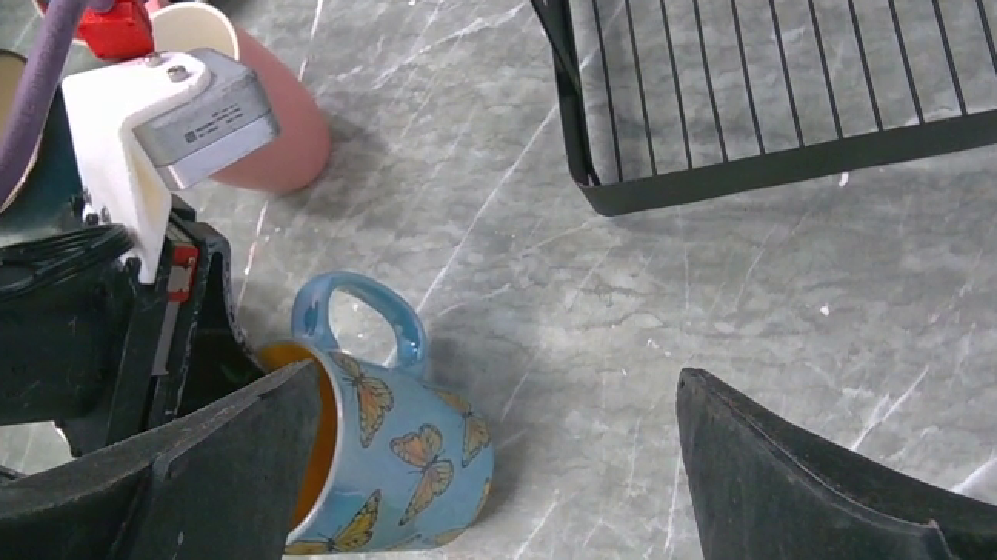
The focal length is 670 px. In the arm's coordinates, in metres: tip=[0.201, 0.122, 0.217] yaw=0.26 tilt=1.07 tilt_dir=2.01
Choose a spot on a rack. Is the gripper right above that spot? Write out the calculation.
Rack: pixel (782, 56)
Where the gripper would land: (637, 398)
Error right in the image ~ 0.082 m
Error up in the image ~ 0.178 m
Image right, in the arm's axes = (cos(yaw), sin(yaw)) = (cos(0.26), sin(0.26)) = (0.966, 0.257)
Image up, in the arm's axes = (-sin(yaw), cos(yaw)) = (-0.257, 0.966)
Move = error right * image right + error up * image up = 0.082 * (0.966, 0.257) + 0.178 * (-0.257, 0.966) = (0.033, 0.193) m
New position = tip + move = (0.201, 0.122) + (0.033, 0.193) = (0.234, 0.315) m
Length of the move = sqrt(0.033**2 + 0.193**2) = 0.196 m
Lined up (within 0.02 m)? 0.196 >= 0.02, so no
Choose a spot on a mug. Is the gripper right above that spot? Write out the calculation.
Mug: pixel (400, 459)
Where the gripper would land: (637, 398)
Error right in the image ~ -0.084 m
Error up in the image ~ -0.026 m
Image right, in the arm's axes = (cos(yaw), sin(yaw)) = (cos(0.26), sin(0.26)) = (0.966, 0.257)
Image up, in the arm's axes = (-sin(yaw), cos(yaw)) = (-0.257, 0.966)
Move = error right * image right + error up * image up = -0.084 * (0.966, 0.257) + (-0.026) * (-0.257, 0.966) = (-0.074, -0.047) m
New position = tip + move = (0.201, 0.122) + (-0.074, -0.047) = (0.127, 0.075) m
Length of the move = sqrt((-0.074)**2 + (-0.047)**2) = 0.088 m
Lined up (within 0.02 m)? 0.088 >= 0.02, so no
